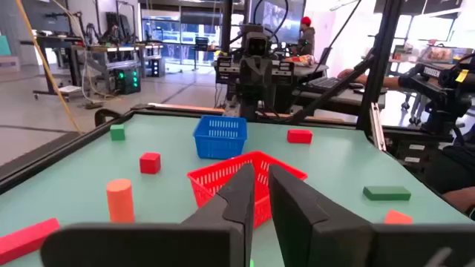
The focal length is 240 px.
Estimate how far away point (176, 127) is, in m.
0.68
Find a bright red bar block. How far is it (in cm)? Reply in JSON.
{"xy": [300, 136], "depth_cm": 63.0}
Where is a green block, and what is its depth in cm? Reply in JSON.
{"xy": [376, 193], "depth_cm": 41.4}
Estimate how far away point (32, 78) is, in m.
4.66
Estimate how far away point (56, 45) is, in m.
3.83
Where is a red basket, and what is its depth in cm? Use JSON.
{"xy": [210, 177], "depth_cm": 37.7}
